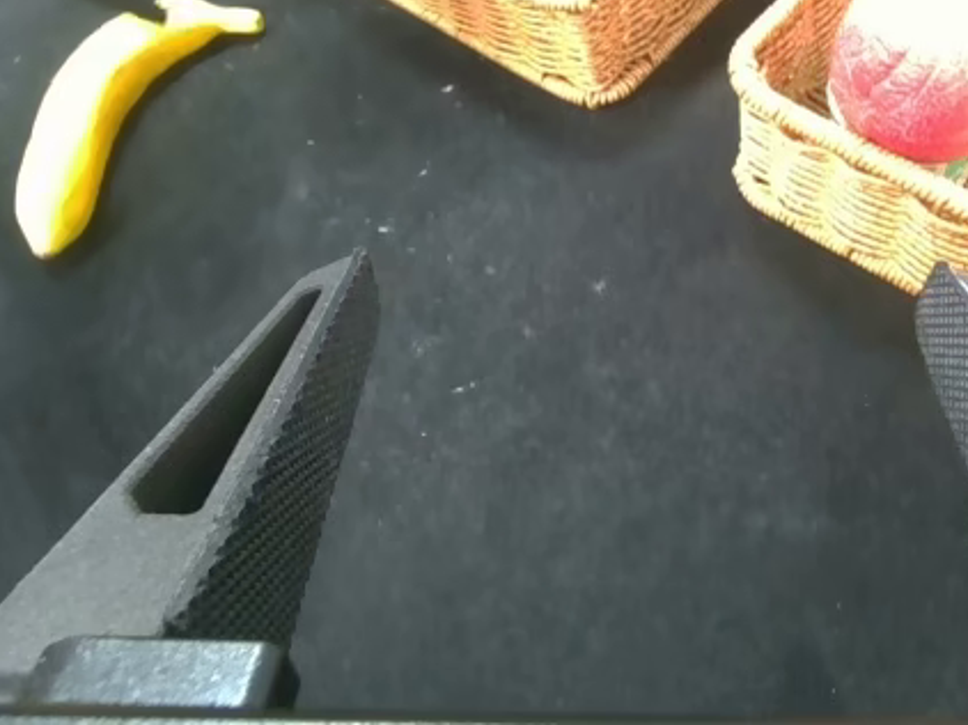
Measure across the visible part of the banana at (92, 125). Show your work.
True size ≈ 16.3 cm
Endpoints: (16, 211), (204, 0)
Apparent size = √((204 − 16)² + (211 − 0)²) = 283 px
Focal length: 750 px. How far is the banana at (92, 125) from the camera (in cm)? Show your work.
Distance from the camera = focal length × true size ÷ apparent size = 750 × 16.3 ÷ 283 = 43.2 cm
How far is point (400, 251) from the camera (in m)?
0.359
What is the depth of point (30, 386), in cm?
36.3
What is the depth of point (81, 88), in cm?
42.1
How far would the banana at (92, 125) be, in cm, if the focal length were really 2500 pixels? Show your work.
Distance from the camera = focal length × true size ÷ apparent size = 2500 × 16.3 ÷ 283 = 144.0 cm
